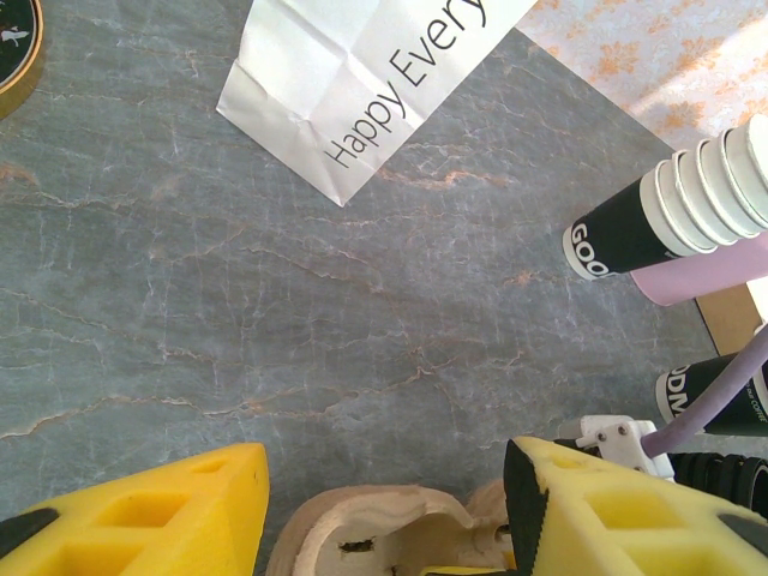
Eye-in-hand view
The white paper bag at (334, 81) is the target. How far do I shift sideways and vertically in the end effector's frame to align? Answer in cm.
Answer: The alignment correction needed for the white paper bag at (334, 81) in the tool frame is 3.0 cm to the left and 6.2 cm up.
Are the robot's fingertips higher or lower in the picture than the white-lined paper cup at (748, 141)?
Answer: In the picture, the robot's fingertips appear lower than the white-lined paper cup at (748, 141).
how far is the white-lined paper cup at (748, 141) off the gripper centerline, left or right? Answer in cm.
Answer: The sideways correction needed to align the end effector with the white-lined paper cup at (748, 141) is 25.6 cm to the right.
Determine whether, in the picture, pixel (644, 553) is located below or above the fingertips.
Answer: Pixel (644, 553) appears below the fingertips in the picture.
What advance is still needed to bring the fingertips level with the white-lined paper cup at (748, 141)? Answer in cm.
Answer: Counting only the direction the gripper points, the white-lined paper cup at (748, 141) is ahead of the jaw tips by 27.8 cm.
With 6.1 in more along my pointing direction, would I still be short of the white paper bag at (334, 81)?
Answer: Yes
